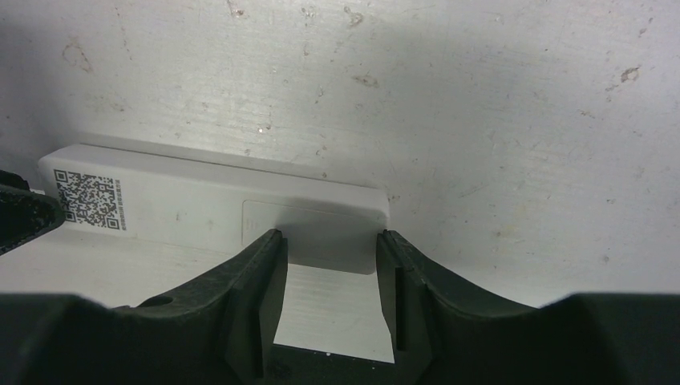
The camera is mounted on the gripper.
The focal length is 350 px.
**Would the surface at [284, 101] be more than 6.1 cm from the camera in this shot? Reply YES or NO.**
YES

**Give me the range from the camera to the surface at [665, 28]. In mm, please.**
128 mm

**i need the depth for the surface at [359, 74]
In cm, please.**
14.1 cm

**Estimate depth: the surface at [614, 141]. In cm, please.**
14.6 cm

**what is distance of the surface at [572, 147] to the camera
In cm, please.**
14.8 cm

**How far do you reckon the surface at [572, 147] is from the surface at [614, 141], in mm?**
17 mm

